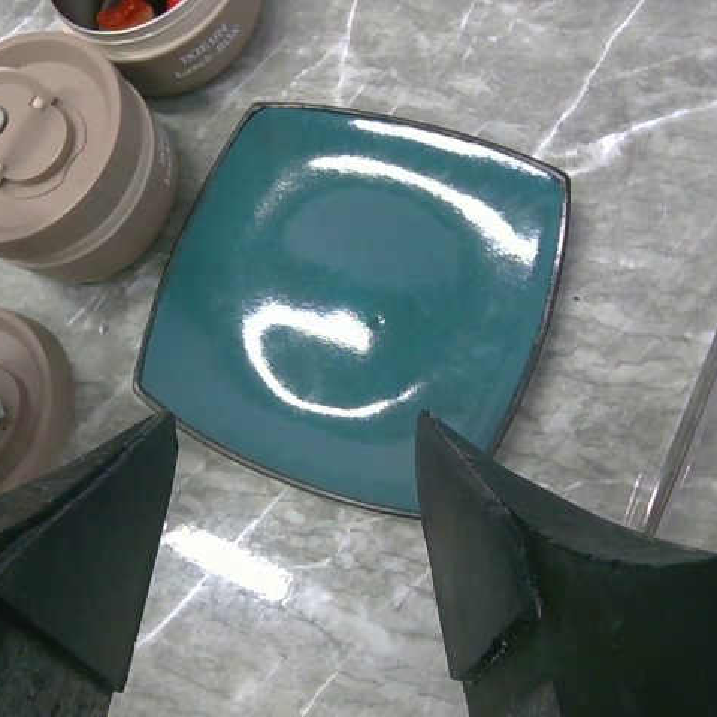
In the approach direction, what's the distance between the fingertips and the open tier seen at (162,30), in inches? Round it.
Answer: 9 inches
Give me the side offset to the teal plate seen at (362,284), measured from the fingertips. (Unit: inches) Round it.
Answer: right 1 inch
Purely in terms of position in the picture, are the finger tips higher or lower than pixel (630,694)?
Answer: higher
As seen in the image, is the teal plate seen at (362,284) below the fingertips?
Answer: no
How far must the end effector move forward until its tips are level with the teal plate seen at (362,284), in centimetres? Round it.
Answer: 13 centimetres
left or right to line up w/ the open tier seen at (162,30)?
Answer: left
